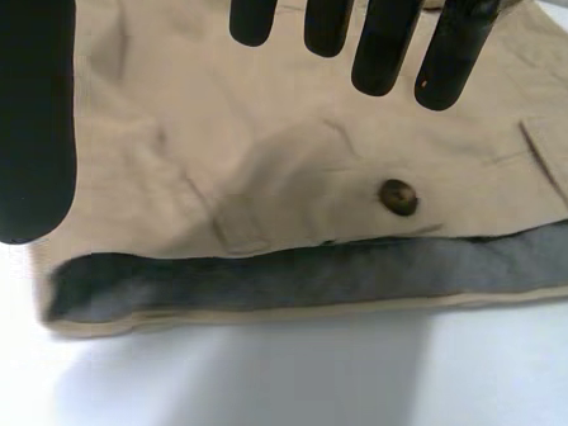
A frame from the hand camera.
distance camera to the surface at 543,37 - 41.4 centimeters
closest to lens, the surface at 179,282 or the surface at 498,80 - the surface at 179,282
direct distance the surface at 66,282–the surface at 498,80 - 32.4 centimeters
the surface at 179,282 to the surface at 233,320 straight line - 2.6 centimeters
line length the surface at 39,325 to the surface at 204,297 - 6.0 centimeters
